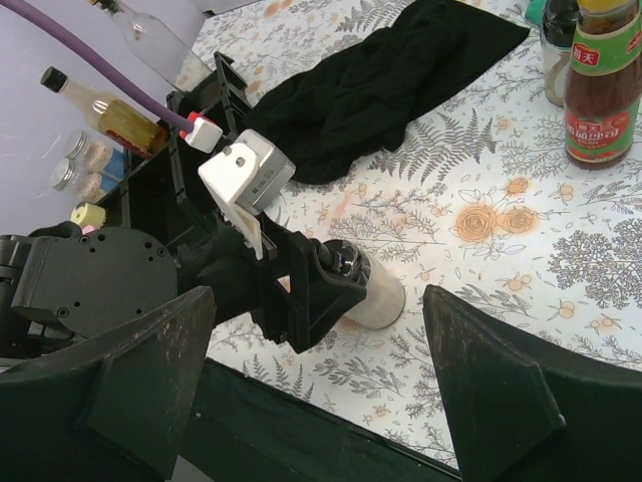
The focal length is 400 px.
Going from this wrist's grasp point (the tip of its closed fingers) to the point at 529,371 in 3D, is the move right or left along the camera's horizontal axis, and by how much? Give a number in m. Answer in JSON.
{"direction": "right", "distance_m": 0.040}

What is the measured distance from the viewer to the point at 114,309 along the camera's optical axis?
0.186m

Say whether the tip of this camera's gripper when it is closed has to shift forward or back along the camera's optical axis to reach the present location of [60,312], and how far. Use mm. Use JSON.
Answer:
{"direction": "forward", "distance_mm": 29}

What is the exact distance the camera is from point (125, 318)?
187mm

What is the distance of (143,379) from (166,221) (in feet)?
2.139

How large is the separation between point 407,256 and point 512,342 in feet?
1.175

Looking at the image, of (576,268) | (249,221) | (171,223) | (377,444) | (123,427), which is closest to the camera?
(123,427)

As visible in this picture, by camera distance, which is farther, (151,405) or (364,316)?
(364,316)

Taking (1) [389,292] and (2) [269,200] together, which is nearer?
(2) [269,200]

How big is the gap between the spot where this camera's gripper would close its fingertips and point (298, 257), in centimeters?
11.3

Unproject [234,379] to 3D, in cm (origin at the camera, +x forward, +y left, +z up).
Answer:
(50.9, 11.3, -17.3)

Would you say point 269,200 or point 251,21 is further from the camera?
point 251,21

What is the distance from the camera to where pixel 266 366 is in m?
0.489

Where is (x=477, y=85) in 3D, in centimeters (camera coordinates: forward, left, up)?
(47.4, -19.0, 19.3)

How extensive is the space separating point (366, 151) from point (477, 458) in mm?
454

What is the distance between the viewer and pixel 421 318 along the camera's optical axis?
1.343 ft

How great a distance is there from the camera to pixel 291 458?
42.7cm

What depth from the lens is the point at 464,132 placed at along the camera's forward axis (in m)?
0.462

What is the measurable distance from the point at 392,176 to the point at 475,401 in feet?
1.368

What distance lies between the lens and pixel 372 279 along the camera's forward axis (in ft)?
1.198

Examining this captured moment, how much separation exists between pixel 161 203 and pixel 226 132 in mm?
184

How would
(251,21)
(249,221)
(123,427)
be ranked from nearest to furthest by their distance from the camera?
1. (123,427)
2. (249,221)
3. (251,21)

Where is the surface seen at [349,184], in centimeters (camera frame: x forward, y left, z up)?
(52.3, -3.7, 8.1)

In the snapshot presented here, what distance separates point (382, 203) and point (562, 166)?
19.3cm

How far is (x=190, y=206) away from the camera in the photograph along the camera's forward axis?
57.2 cm

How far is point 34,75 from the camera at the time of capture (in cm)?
72.4

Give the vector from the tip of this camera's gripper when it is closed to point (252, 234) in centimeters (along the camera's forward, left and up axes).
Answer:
(10.3, 4.3, 2.6)
